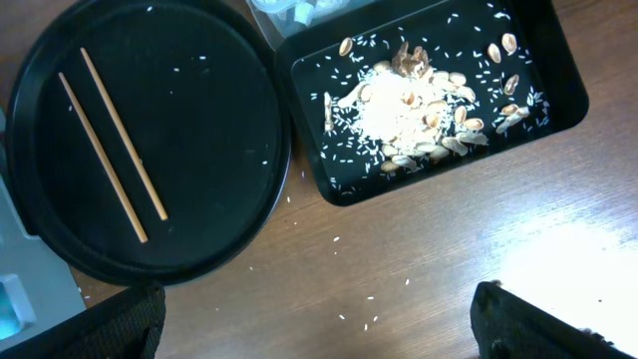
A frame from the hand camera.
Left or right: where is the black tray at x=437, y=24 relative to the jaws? The black tray at x=437, y=24 is positioned to the gripper's right.
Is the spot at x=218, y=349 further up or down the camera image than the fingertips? The spot at x=218, y=349 is further down in the camera image.
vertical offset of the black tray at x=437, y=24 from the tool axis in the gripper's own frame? In the wrist camera image, the vertical offset of the black tray at x=437, y=24 from the gripper's pointing line is 0.079 m up.
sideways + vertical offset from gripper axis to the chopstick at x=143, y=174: The sideways and vertical offset from the gripper's axis to the chopstick at x=143, y=174 is 0.216 m to the left and 0.089 m down.
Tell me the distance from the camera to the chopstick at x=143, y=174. The distance from the camera to the chopstick at x=143, y=174 is 0.398 m.
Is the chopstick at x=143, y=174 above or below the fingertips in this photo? The chopstick at x=143, y=174 appears above the fingertips in the photo.
